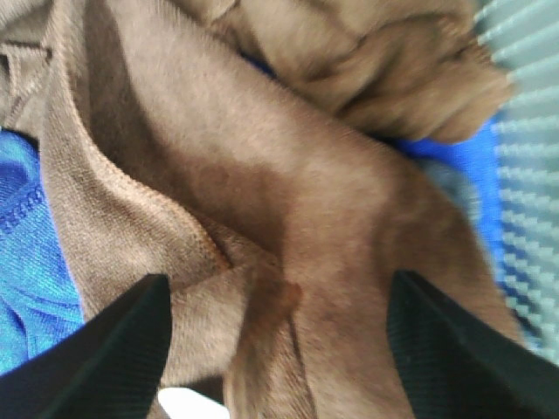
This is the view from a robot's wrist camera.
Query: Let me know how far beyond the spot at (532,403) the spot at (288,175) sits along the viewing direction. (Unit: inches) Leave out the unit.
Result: 4.4
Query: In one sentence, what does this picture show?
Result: It is a close-up of crumpled brown and blue fabric, with two dark, blurry gripper fingertips at the bottom.
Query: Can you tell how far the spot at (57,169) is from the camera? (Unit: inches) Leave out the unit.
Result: 6.2
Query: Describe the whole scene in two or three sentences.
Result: A heap of brown cloth fills most of the view, with bright blue fabric showing at the left and upper right. A pale, ribbed surface runs along the right edge, looking like the side of a basket or bin. Two dark gripper tips reach in from the bottom, and a small white patch is visible between them.
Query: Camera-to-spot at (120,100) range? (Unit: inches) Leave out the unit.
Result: 6.6
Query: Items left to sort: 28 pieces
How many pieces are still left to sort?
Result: There are 28 pieces left to sort.
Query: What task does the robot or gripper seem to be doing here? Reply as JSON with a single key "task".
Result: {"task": "picking up cloth items from a pile"}
